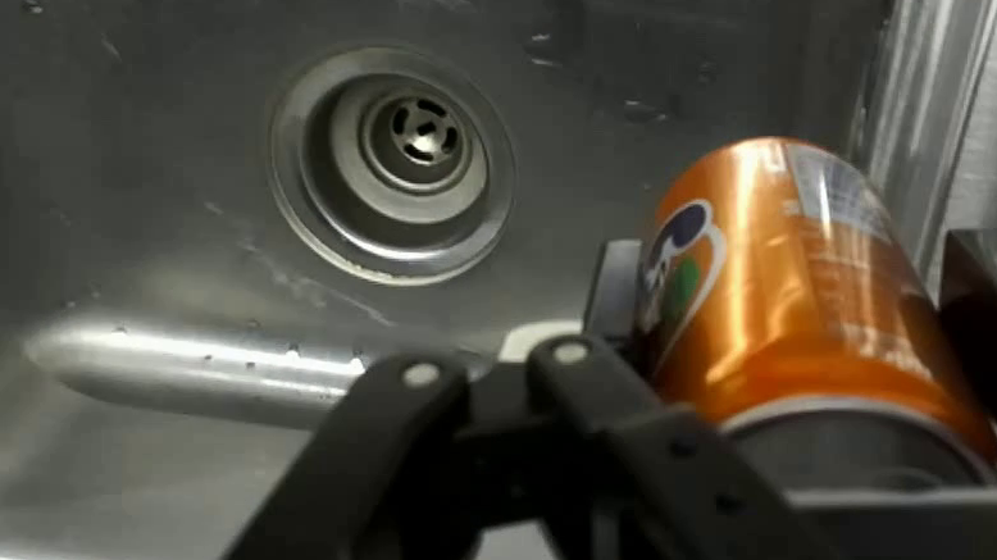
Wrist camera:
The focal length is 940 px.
### What would you say the width of the round drain at (388, 137) is? Roughly is fine. Answer in a sentence.
It's about 11 centimetres across.

### What's the distance between the round drain at (388, 137) and the orange can at (787, 317)? Roughly is fine. Tell me briefly.
32 centimetres

